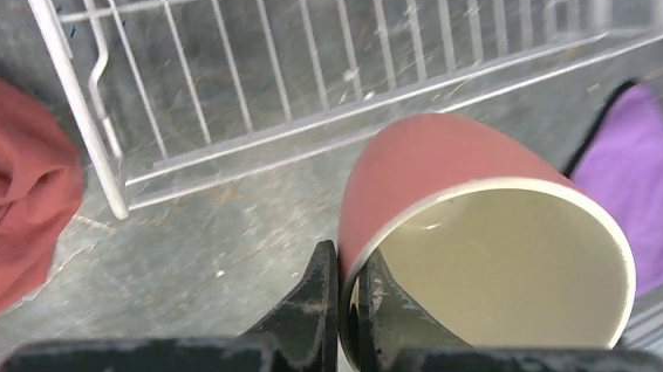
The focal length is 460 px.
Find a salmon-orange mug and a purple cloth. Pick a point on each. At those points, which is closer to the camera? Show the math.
Salmon-orange mug: pixel (515, 261), depth ≈ 16.7 cm
Purple cloth: pixel (637, 170), depth ≈ 53.6 cm
Depths: 16.7 < 53.6
Answer: salmon-orange mug
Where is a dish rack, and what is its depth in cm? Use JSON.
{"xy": [229, 45], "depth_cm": 30.8}
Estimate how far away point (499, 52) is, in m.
0.410
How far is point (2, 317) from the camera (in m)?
0.287
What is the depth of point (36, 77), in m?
0.265
